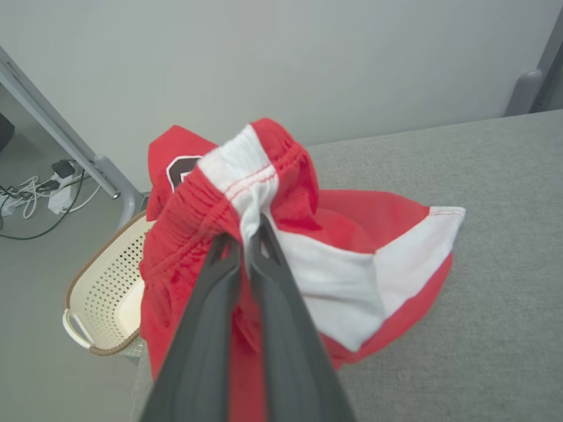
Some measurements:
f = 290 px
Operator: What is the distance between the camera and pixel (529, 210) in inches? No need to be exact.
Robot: approximately 10 inches
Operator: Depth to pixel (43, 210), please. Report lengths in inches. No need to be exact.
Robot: approximately 44 inches
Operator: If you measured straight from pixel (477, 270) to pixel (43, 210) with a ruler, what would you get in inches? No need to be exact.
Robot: approximately 57 inches
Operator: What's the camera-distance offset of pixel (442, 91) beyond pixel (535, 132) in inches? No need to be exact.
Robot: approximately 10 inches
